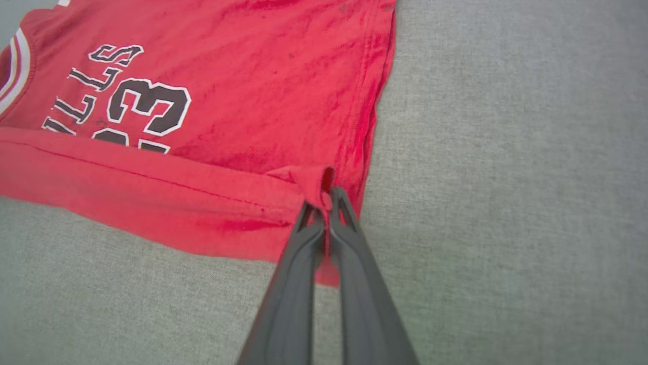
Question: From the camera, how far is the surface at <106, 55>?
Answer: Approximately 23.6 centimeters

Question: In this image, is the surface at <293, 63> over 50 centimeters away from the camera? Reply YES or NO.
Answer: NO

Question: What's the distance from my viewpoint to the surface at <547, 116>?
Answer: Approximately 15.2 centimeters

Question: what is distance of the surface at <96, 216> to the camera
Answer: Approximately 17.5 centimeters

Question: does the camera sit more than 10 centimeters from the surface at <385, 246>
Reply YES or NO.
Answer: YES

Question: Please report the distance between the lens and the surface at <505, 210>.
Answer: Approximately 13.7 centimeters

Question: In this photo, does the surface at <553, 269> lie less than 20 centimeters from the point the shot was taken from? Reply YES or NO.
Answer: YES

